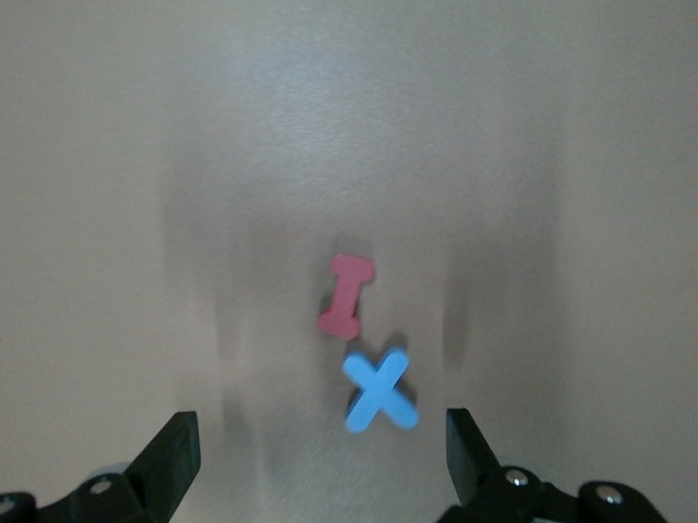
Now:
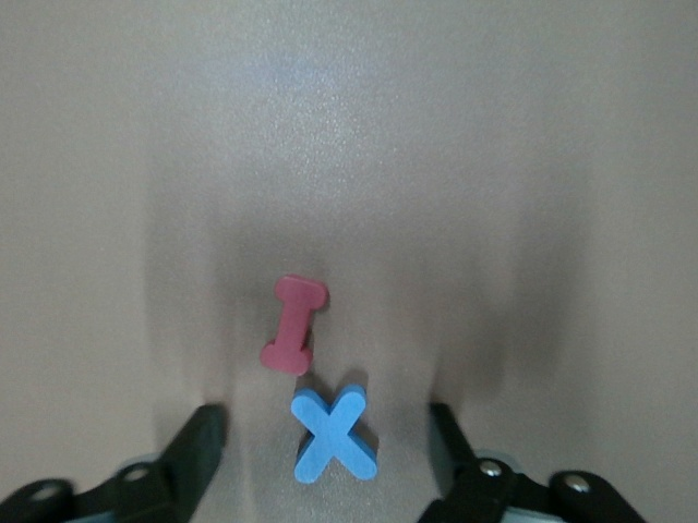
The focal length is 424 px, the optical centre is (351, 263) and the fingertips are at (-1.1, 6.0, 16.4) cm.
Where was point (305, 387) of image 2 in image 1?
[355, 349]
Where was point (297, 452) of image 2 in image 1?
[347, 406]
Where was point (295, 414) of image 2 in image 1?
[345, 374]
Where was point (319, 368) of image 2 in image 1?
[366, 333]
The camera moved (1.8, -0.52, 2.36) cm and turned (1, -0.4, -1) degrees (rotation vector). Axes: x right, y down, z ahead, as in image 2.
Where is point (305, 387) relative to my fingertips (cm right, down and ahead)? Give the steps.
In image 1: (355, 349)
Lens distortion: small
With the camera's turn undone = (355, 349) rotated by (-1, 0.4, 1) degrees = (356, 357)
Disparity in x = 356 − 305 = 51 px
Pixels from centre = 356 − 351 = 5 px
Depth = (focal length × move right − pixels from centre × move ahead) ÷ disparity = (424 × 1.8 − 5 × 2.36) ÷ 51 = (763.2 − 11.8) ÷ 51 = 751.4 ÷ 51 = 14.7 cm
Right of the camera = (x − centre x) × depth ÷ focal length = (305 − 351) × 14.7 ÷ 424 = -1.6 cm
Down from the camera = (y − centre y) × depth ÷ focal length = (387 − 263) × 14.7 ÷ 424 = 4.3 cm
From the fingertips = (right, down, depth) − fingertips = (-1.6, 4.3, 14.7) − (-1.1, 6.0, 16.4) = (-0.5, -1.7, -1.7) cm
Is that point where the fingertips would close? no
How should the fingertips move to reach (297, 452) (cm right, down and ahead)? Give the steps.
In image 1: (347, 406)
Lens distortion: small
With the camera's turn undone = (347, 406) rotated by (-1, 0.4, 1) degrees = (347, 414)
Disparity in x = 347 − 297 = 50 px
Pixels from centre = 347 − 351 = -4 px
Depth = (focal length × move right − pixels from centre × move ahead) ÷ disparity = (424 × 1.8 − (-4) × 2.36) ÷ 50 = (763.2 − (-9.44)) ÷ 50 = 772.64 ÷ 50 = 15.5 cm
Right of the camera = (x − centre x) × depth ÷ focal length = (297 − 351) × 15.5 ÷ 424 = -2.0 cm
Down from the camera = (y − centre y) × depth ÷ focal length = (452 − 263) × 15.5 ÷ 424 = 6.9 cm
From the fingertips = (right, down, depth) − fingertips = (-2.0, 6.9, 15.5) − (-1.1, 6.0, 16.4) = (-0.9, 0.9, -0.9) cm
Is that point where the fingertips would close? yes
